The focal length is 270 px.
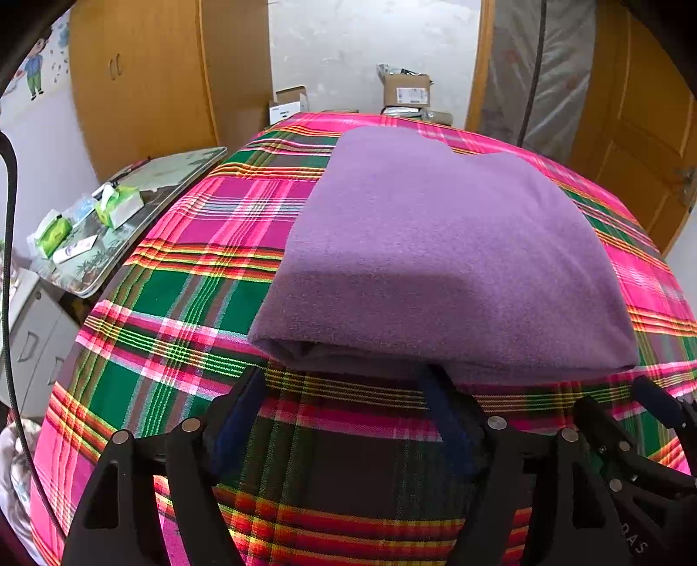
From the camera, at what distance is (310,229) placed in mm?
112

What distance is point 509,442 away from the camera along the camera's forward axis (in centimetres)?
6.1

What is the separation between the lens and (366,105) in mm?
991

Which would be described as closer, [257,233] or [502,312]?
[502,312]

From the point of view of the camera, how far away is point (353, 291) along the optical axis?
0.309 feet

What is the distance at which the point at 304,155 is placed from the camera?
9.97 inches

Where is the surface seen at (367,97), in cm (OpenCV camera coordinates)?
(8.8, -91.1, 96.1)

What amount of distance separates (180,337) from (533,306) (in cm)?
17.3

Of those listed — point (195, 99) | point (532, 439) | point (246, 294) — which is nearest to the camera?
point (532, 439)

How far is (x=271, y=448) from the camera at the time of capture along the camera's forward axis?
100 mm

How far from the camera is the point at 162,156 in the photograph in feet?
2.284

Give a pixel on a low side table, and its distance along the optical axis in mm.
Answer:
[174,174], 529 mm

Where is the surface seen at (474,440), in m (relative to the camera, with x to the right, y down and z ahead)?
(0.037, 0.042, 0.066)

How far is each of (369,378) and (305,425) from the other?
0.037 meters

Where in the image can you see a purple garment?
(436, 261)

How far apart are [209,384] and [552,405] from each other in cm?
18.0

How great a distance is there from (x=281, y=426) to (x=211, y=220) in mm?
162

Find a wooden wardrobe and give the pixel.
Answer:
(144, 87)

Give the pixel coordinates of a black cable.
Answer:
[9, 261]

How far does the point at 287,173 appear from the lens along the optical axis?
22.7 centimetres

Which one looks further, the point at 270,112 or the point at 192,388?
the point at 270,112
